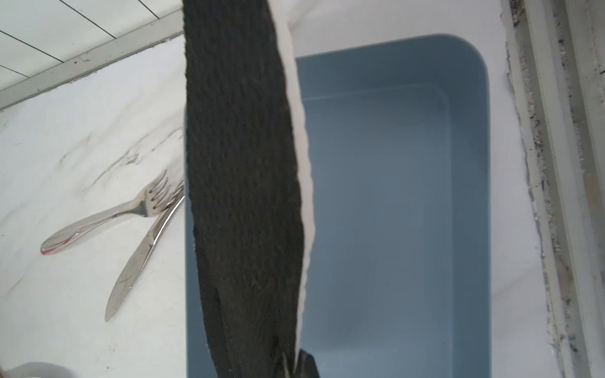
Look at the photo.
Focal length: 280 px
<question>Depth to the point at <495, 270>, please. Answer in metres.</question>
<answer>Close to 0.178 metres.</answer>
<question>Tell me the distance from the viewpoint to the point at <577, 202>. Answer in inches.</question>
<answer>Looks like 7.3 inches.</answer>
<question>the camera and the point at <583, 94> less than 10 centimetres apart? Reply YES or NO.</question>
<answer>NO.</answer>
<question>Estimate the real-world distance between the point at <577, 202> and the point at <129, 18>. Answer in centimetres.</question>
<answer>Estimated: 39.3 centimetres.</answer>
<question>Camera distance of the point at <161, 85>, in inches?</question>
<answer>Roughly 10.2 inches.</answer>
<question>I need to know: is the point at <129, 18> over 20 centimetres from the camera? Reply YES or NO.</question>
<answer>YES.</answer>
